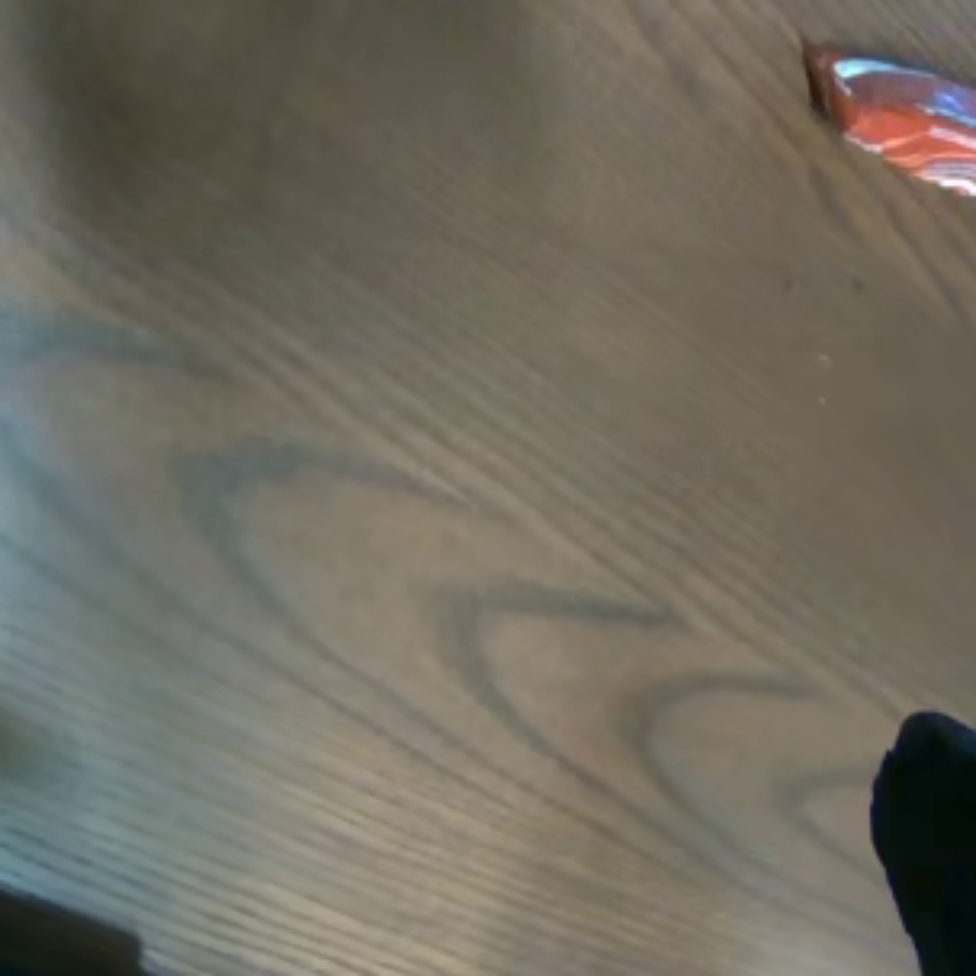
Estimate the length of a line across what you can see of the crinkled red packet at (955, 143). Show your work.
Actual size ≈ 4.1 cm
Opposite edges: (942, 183), (974, 92)
Size in the image = √((974 - 942)² + (183 - 92)²) = 96 px
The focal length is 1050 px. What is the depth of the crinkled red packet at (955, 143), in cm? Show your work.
Depth = focal length · actual size / size in the image = 1050 · 4.1 / 96 = 44.8 cm
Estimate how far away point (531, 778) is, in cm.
41.6
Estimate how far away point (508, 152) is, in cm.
38.0
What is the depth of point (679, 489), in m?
0.426
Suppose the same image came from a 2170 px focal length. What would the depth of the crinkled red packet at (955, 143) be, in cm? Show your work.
Depth = focal length · actual size / size in the image = 2170 · 4.1 / 96 = 92.7 cm
